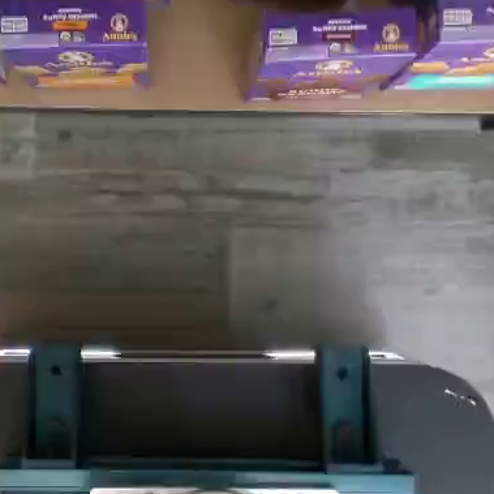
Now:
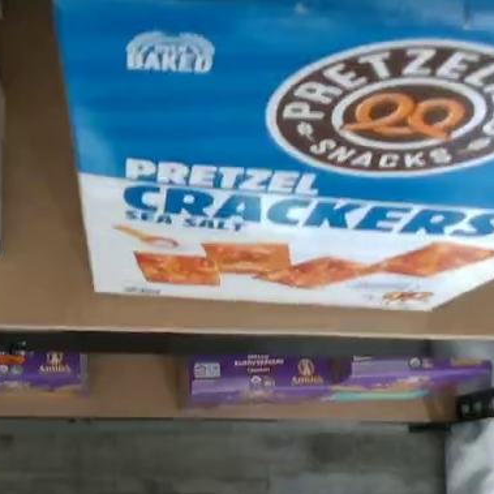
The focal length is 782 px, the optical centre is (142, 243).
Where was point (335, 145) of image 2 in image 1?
out of view
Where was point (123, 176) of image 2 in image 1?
out of view
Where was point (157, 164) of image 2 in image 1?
out of view
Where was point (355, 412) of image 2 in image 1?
[429, 103]
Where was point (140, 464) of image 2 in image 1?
[199, 161]
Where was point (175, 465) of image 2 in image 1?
[235, 162]
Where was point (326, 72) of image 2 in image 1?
out of view
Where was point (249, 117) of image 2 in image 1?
out of view
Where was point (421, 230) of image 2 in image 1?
out of view
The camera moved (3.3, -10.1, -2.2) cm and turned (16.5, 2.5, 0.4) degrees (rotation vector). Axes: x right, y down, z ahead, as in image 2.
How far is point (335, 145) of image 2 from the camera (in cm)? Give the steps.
In image 1: out of view, so can't triangulate
Depth ≈ 17.9 cm
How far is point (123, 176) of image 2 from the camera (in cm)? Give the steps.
In image 1: out of view, so can't triangulate
Depth ≈ 20.4 cm
